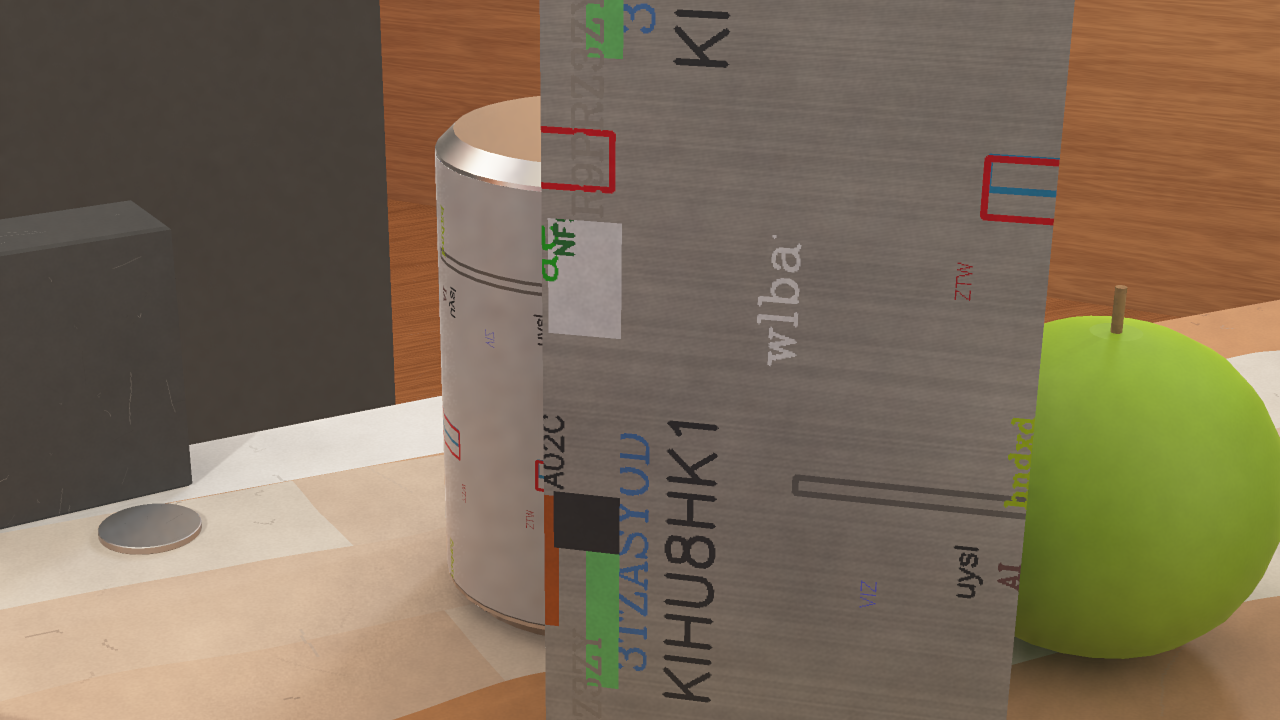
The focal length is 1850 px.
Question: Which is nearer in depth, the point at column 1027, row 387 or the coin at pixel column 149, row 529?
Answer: the point at column 1027, row 387

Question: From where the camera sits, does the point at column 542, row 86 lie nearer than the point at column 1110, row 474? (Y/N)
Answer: Y

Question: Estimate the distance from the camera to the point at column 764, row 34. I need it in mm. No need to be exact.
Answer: about 308 millimetres

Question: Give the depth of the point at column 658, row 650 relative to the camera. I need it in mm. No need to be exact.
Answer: about 355 millimetres

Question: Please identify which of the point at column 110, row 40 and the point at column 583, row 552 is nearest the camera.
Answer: the point at column 583, row 552

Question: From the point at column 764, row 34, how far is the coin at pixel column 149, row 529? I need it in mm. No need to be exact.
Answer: about 230 millimetres

